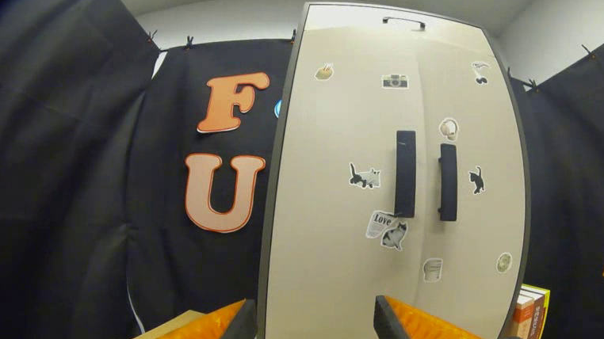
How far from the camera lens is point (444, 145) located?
1.141 ft

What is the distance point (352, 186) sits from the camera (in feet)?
1.288

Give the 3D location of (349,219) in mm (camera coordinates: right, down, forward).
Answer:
(73, 88, 381)

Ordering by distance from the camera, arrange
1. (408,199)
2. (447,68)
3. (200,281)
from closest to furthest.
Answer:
(408,199)
(447,68)
(200,281)

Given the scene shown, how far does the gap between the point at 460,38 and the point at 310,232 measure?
641 millimetres

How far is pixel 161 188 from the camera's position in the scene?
3.093 feet

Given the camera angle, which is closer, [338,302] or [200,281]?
[338,302]

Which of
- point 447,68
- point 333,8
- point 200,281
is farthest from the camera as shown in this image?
point 200,281

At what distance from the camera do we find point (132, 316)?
0.710 meters

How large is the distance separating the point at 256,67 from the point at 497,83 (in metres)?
0.964

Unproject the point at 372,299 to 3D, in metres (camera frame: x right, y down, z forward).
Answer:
(0.110, 0.233, 0.343)

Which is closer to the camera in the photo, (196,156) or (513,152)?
(513,152)

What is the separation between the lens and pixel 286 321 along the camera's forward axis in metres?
0.373

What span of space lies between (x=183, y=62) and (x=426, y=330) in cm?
143.6

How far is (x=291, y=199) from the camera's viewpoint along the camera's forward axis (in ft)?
1.374

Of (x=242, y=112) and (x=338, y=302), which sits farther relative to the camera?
(x=242, y=112)

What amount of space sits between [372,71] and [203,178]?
73.1 cm

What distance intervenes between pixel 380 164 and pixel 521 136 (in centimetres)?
33.8

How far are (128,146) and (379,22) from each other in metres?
1.001

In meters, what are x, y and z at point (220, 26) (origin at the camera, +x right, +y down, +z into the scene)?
(-0.495, -0.983, 1.244)

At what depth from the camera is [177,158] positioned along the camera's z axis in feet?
3.202

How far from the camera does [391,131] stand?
40.1 cm

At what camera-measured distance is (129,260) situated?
0.780 metres
